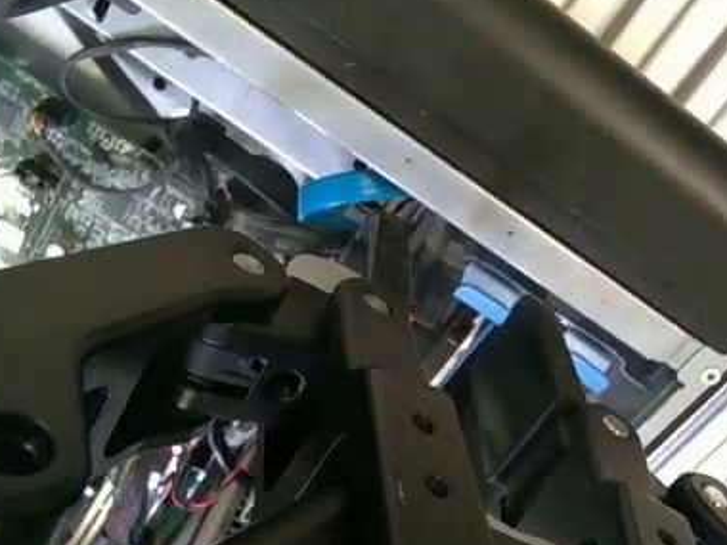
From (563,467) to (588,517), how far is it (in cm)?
1.4

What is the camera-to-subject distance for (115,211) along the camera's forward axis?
0.353 m

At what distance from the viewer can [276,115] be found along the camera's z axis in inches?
9.57

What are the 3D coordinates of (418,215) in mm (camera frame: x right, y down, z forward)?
(14, -14, 191)

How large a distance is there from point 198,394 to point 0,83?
28.1cm

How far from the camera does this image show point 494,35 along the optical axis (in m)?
0.158

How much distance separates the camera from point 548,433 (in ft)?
0.399

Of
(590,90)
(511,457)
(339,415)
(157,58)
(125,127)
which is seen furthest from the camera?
(125,127)

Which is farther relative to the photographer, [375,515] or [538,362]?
[538,362]

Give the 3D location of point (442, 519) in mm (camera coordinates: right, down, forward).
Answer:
(8, 26, 78)

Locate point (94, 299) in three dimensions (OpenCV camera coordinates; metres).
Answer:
(-0.032, 0.003, 0.093)

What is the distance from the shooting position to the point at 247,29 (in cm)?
16.5

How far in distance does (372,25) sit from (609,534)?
4.39 inches

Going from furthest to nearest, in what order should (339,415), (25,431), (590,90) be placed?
1. (590,90)
2. (339,415)
3. (25,431)

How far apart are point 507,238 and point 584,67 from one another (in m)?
0.040

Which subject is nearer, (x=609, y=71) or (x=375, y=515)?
(x=375, y=515)

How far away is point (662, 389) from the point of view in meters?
0.186

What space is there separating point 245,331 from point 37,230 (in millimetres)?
288

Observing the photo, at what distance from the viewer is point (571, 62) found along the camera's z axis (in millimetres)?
160

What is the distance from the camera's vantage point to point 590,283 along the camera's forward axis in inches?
6.85

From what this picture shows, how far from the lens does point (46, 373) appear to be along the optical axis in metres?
0.079

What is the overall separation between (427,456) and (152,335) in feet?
0.123

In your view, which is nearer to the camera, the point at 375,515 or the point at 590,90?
the point at 375,515
